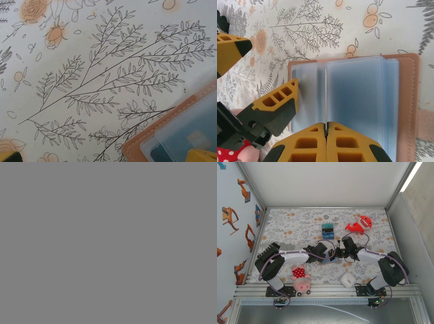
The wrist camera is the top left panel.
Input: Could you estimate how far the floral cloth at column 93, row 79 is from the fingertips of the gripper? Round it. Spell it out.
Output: two inches
